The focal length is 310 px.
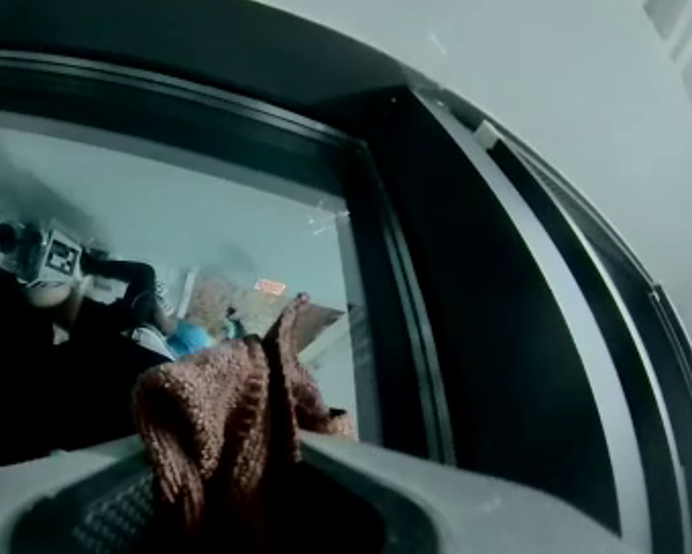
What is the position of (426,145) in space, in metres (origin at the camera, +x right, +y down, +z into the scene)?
(0.077, -0.116, 0.280)

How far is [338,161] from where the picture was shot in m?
0.391

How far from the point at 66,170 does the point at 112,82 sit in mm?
185

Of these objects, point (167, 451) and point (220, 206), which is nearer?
point (167, 451)

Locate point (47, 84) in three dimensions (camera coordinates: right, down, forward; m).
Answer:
(-0.325, -0.239, 0.208)

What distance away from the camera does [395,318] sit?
253mm

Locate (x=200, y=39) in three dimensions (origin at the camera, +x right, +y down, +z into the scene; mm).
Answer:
(-128, -247, 242)

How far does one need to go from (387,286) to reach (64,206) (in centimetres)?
53.1

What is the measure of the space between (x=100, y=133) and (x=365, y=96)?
0.332m

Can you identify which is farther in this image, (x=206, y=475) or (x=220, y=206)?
(x=220, y=206)

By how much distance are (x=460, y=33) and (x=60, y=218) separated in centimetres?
68.3

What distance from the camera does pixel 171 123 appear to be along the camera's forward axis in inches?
11.83

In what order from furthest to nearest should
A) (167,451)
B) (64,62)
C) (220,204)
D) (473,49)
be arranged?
(220,204) > (473,49) > (64,62) > (167,451)

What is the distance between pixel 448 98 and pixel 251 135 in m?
0.239

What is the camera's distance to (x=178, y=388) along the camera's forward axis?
0.225 ft

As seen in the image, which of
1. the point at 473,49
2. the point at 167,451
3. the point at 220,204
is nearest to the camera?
the point at 167,451

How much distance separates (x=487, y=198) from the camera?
0.685ft

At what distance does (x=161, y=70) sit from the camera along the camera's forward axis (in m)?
0.250

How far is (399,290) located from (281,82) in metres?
0.248

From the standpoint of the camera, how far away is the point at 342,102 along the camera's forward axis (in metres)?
0.333

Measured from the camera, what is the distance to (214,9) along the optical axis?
224 mm

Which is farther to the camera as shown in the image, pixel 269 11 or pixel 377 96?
pixel 377 96

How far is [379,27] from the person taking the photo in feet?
1.001
